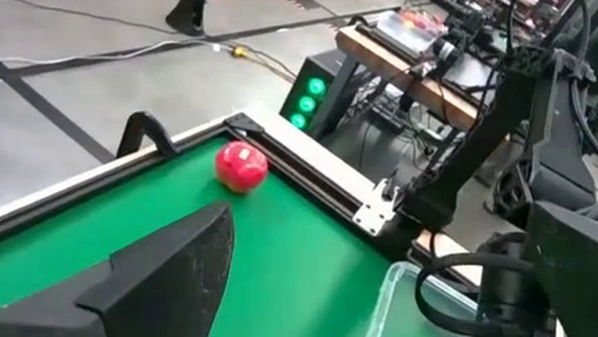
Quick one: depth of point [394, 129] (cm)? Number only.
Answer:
299.2
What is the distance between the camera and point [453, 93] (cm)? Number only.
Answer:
177.4
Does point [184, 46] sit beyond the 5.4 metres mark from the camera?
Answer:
No.
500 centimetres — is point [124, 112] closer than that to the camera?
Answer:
Yes.
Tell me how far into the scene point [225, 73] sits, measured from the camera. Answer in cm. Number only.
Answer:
300.1
